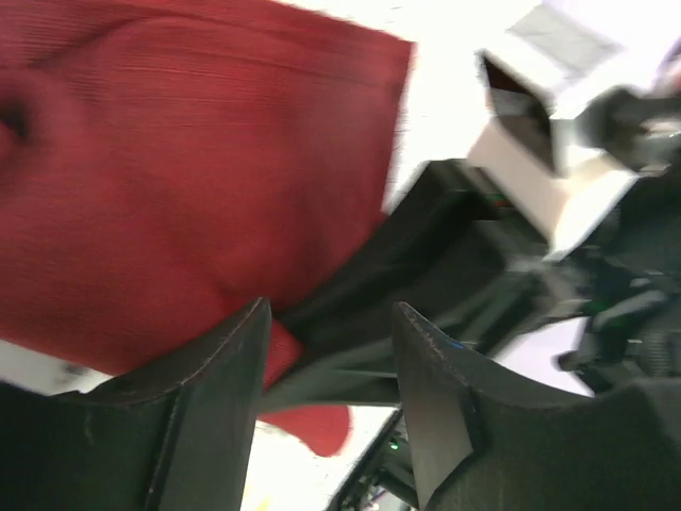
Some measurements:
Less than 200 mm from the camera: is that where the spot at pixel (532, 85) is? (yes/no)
Yes
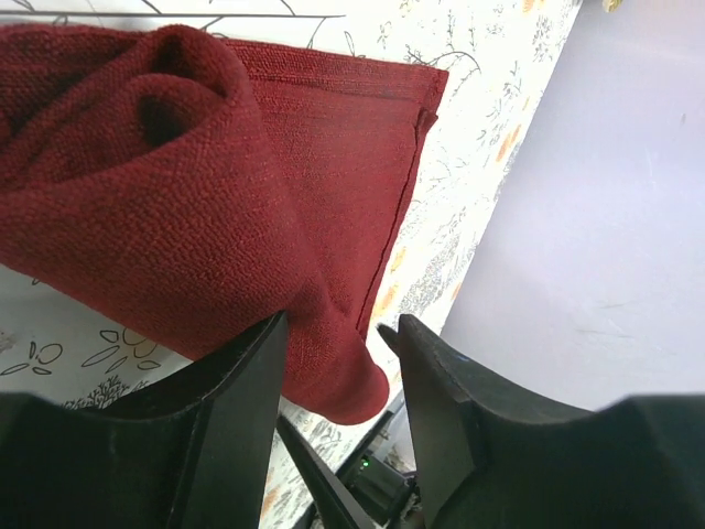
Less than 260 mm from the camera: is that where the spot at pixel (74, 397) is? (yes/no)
Yes
